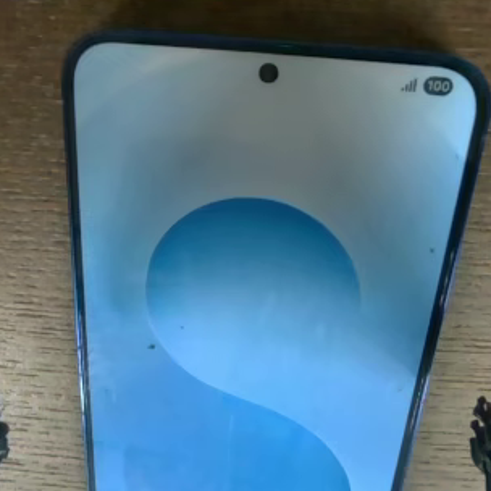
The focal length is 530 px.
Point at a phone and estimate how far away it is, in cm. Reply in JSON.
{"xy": [272, 157], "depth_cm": 9.9}
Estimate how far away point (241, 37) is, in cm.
9.9
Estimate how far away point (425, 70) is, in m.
0.09
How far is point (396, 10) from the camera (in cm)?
9.6
